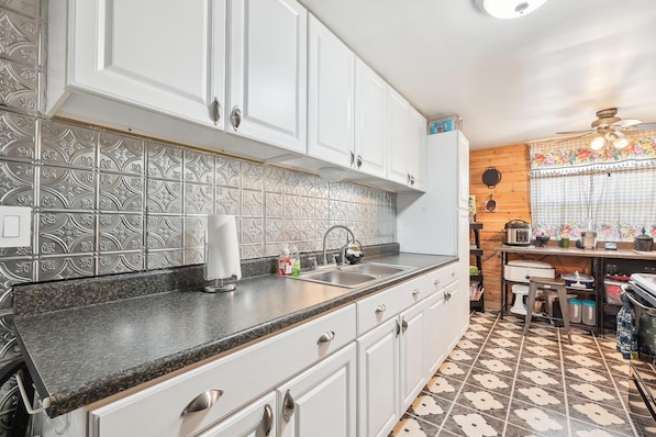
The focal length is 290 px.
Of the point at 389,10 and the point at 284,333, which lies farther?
the point at 389,10

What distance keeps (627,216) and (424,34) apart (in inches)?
134

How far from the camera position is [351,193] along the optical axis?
231cm

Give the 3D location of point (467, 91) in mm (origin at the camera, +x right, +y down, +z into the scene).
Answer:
(1121, -1016, 2349)

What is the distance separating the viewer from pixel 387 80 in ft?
7.12

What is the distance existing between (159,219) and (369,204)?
67.7 inches

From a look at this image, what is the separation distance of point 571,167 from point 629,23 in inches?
98.6

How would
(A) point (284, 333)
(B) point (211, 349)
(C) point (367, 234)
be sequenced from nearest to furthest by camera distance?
(B) point (211, 349)
(A) point (284, 333)
(C) point (367, 234)

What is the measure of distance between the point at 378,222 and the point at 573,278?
234cm

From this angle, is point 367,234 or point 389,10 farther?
point 367,234

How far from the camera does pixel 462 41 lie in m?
1.71

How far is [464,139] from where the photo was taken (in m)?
2.78

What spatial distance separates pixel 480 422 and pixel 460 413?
108 mm

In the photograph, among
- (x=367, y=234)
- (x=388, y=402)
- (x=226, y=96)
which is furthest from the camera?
(x=367, y=234)

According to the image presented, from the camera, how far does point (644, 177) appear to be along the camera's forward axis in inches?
126

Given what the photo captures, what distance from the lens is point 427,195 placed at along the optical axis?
9.04 feet

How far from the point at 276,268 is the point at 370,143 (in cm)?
100

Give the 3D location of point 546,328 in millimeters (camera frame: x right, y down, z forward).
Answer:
(2389, 1207, 3153)

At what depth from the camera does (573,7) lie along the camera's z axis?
56.2 inches

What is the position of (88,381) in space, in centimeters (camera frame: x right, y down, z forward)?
(-41, 28, 50)

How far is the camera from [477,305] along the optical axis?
3.76m

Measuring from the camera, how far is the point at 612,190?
335 centimetres

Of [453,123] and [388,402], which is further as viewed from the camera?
[453,123]
